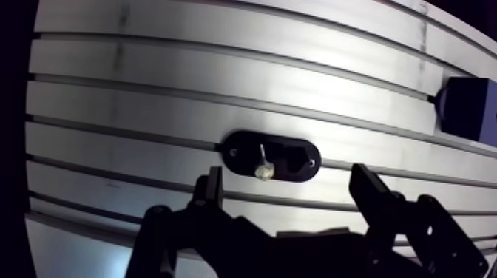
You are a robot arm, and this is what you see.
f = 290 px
Operator: In the real world, how long is the black holder at (240, 151)? I need it in m.
Robot: 0.114 m
Operator: Based on this photo, what's the distance between the bolt at (262, 166) and the black holder at (240, 151)? I need it in m.
Robot: 0.041 m
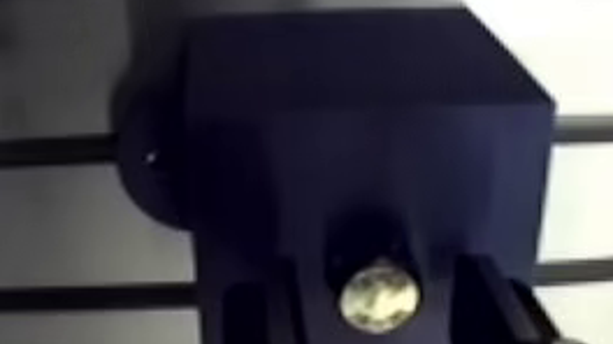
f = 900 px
Operator: Based on this photo, what's the distance between the bolt at (379, 298) and the blue block at (356, 131)? I need it in m.
Robot: 0.035 m
